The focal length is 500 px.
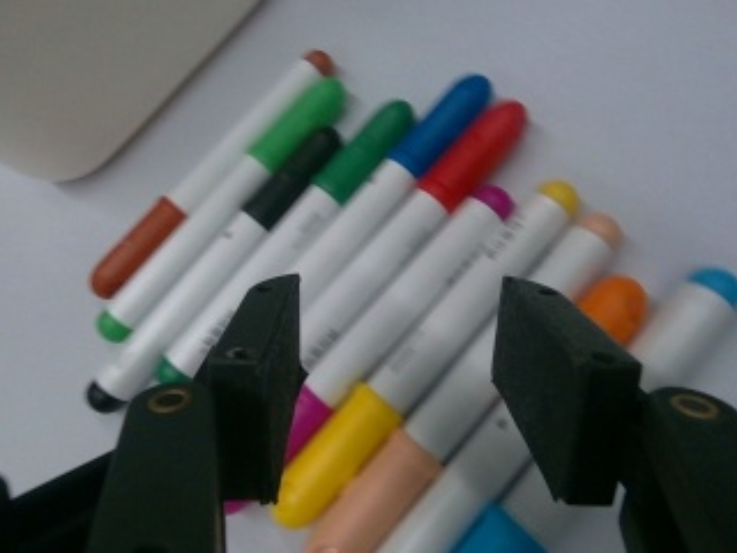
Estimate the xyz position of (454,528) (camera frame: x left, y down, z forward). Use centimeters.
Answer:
(-2.3, 6.7, 13.2)

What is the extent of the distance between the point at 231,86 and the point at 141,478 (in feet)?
0.678

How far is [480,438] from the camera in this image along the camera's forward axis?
138mm

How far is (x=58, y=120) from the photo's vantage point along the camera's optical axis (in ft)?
0.635

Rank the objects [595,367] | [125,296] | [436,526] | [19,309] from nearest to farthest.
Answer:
[595,367] → [436,526] → [125,296] → [19,309]

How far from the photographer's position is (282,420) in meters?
0.083

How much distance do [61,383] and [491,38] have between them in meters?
0.219

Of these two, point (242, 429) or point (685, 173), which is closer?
point (242, 429)

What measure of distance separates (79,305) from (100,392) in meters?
0.050

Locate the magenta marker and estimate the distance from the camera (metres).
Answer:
[401,305], 0.158 metres

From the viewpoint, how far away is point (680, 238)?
0.157m

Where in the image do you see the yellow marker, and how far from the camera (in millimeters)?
(436,346), 150 millimeters

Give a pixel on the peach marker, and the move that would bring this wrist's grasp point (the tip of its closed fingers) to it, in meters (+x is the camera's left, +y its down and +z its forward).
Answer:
(470, 381), offset (-0.025, 0.021, 0.031)

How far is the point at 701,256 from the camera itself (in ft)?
0.504

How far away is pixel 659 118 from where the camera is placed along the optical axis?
0.564 ft

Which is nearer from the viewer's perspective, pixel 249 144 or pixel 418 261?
pixel 418 261

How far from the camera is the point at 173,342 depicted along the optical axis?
0.174 meters

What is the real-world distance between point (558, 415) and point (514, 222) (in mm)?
91

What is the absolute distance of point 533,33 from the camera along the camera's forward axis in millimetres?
197

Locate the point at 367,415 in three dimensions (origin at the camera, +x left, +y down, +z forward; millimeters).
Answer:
(0, 41, 146)
